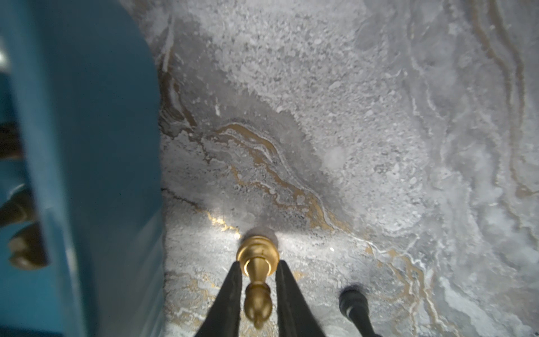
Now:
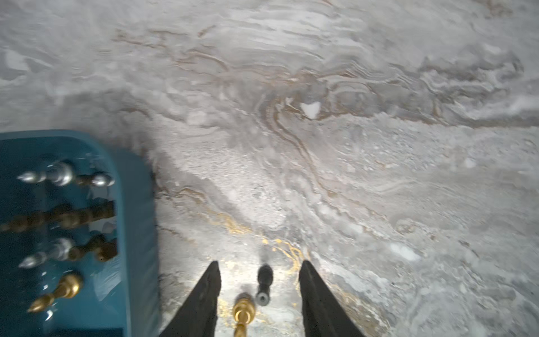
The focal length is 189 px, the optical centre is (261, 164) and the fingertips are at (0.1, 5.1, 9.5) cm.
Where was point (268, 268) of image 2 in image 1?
[359, 288]
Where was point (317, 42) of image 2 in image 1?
out of view
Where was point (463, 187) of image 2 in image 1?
out of view
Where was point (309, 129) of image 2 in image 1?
out of view
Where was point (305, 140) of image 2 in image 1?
[530, 69]
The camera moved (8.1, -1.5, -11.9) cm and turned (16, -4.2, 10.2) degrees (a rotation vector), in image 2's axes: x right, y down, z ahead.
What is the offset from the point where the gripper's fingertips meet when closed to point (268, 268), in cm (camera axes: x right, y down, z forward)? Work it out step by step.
In image 1: (359, 288)
Lens distortion: small
Corrected for the turn = (359, 288) rotated by (-16, 4.2, -10.2) degrees = (441, 364)
Shift in x = 441 - 268 = 173 px
Pixels from centre = 441 - 261 = 180 px
Depth = (focal length * move right - pixels from centre * move ahead) / shift = (189 * 8.1 - 180 * (-11.9)) / 173 = (1530.9 - (-2142)) / 173 = 3672.9 / 173 = 21.2 cm
Right of the camera: about 0.9 cm
Down from the camera: about 10.8 cm
From the fingertips = (right, down, depth) - fingertips = (0.9, 10.8, 21.2) - (0.1, 5.1, 9.5) = (0.8, 5.7, 11.7) cm
Would the fingertips close on that exact spot? no
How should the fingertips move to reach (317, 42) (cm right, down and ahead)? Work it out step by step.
In image 1: out of view, so can't triangulate
Depth by eye: about 21.3 cm
Right of the camera: about 6.4 cm
Down from the camera: about -12.9 cm
From the fingertips = (right, down, depth) - fingertips = (6.4, -12.9, 21.3) - (0.1, 5.1, 9.5) = (6.3, -18.0, 11.8) cm
Would the fingertips close on that exact spot? no
